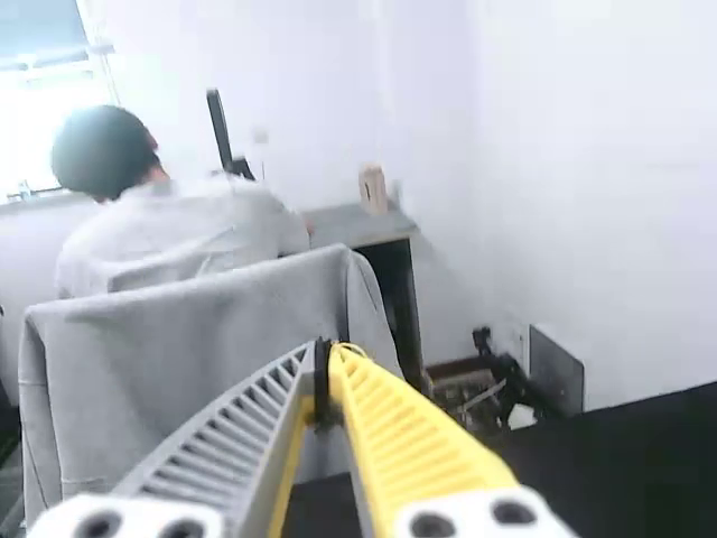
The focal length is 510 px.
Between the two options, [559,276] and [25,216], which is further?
[25,216]

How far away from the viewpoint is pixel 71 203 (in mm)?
2286

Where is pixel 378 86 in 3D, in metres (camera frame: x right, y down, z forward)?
(0.137, -0.759, 2.210)

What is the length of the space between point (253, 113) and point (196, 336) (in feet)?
5.567

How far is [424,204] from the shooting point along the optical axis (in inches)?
87.92

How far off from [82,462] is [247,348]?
0.871ft

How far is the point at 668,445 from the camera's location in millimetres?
625

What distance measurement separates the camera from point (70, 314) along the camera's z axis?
0.685 m

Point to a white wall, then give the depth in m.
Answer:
[584, 168], 1.415 m

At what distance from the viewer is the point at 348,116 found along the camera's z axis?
2238 millimetres

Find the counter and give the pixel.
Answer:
[651,450]

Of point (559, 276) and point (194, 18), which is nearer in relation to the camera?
point (559, 276)

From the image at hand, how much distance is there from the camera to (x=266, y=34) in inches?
84.95

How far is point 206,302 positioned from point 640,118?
1.070m

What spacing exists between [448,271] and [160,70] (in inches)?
60.12

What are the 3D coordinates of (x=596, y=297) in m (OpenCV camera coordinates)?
(0.718, 0.101, 1.469)

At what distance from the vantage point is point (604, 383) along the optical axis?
150.8cm

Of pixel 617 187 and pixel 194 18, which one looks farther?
pixel 194 18

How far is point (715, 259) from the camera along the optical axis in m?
1.050
